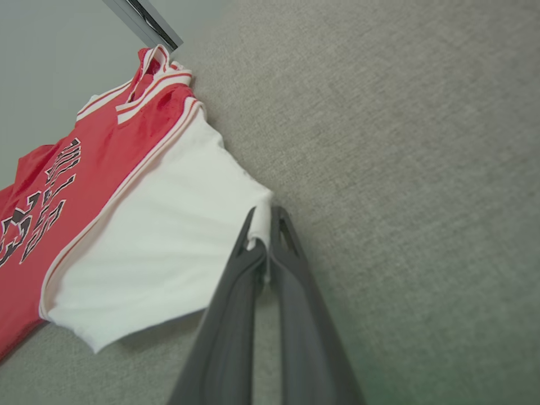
Estimate the distance from the camera to point (x=23, y=65). Approximately 59.1 cm.
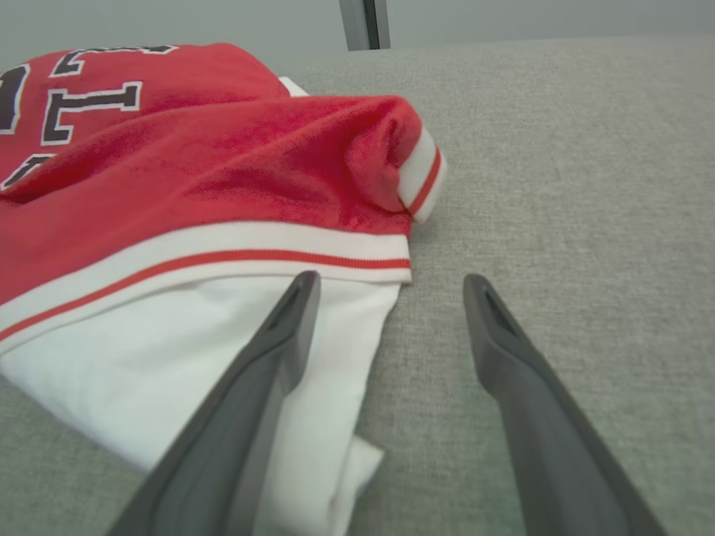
Estimate the distance from the camera to point (x=180, y=280). Approximately 11.4 cm.
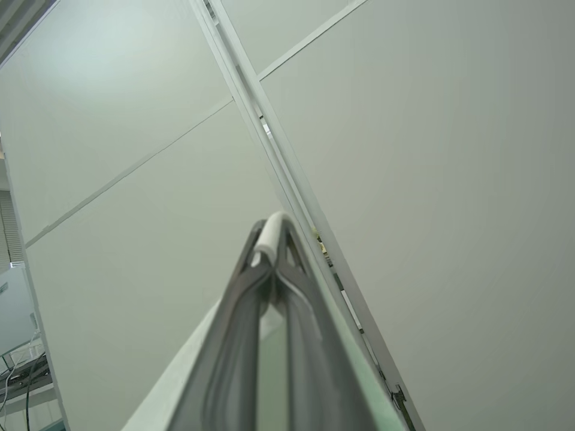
Estimate the distance from the camera to point (x=144, y=297). Approximately 79.2 cm.
